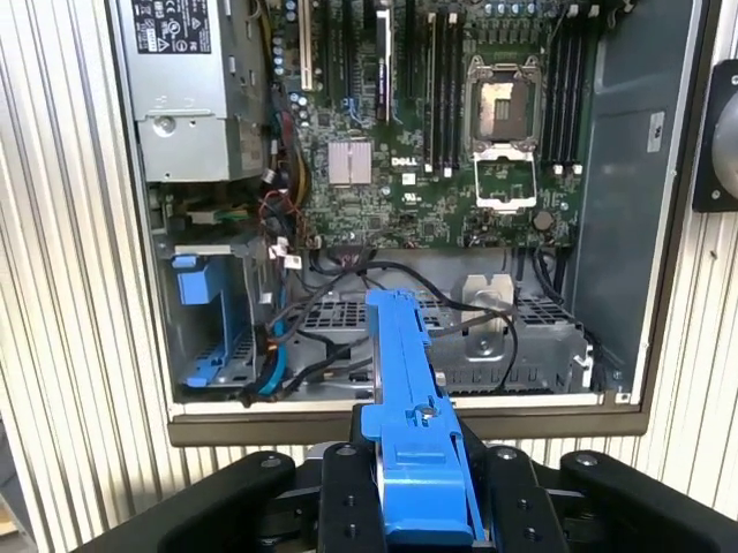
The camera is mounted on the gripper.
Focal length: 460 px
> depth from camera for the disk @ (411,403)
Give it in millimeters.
The camera is 132 mm from the disk @ (411,403).
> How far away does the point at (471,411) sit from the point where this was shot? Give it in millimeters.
Its depth is about 390 mm.
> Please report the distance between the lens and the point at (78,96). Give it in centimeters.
Roughly 47.9 cm.
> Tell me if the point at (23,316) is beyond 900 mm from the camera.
nope
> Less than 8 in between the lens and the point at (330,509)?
yep
